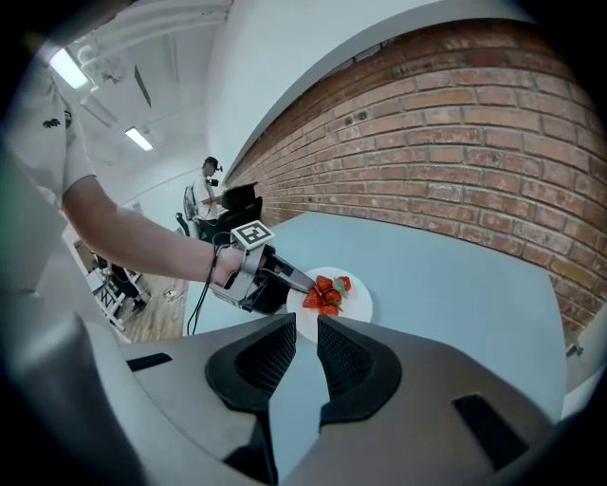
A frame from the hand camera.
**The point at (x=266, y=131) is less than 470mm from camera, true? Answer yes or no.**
No

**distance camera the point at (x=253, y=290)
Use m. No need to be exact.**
Around 0.23m.

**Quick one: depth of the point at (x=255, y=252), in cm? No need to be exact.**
Maybe 24cm.

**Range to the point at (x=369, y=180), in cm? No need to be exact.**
I'd say 54cm.

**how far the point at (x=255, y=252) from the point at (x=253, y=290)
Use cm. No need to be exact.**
Roughly 6cm in a straight line.

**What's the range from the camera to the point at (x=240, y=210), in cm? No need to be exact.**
Looks like 97cm.

